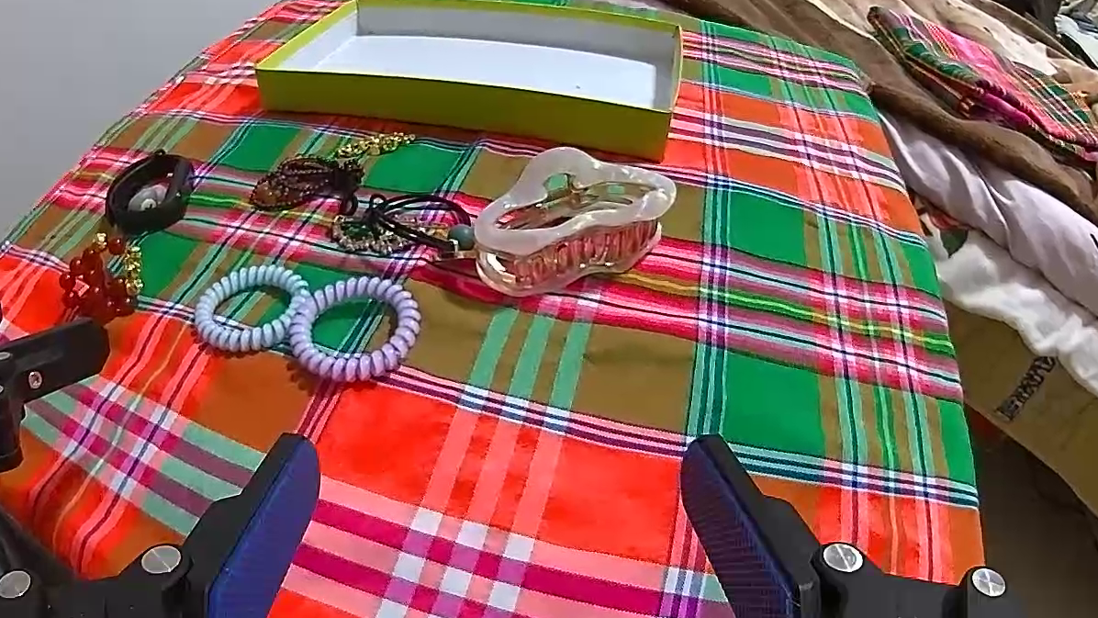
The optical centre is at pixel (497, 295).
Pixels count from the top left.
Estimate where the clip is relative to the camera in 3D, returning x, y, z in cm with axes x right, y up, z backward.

(3.1, 3.0, -22.5)

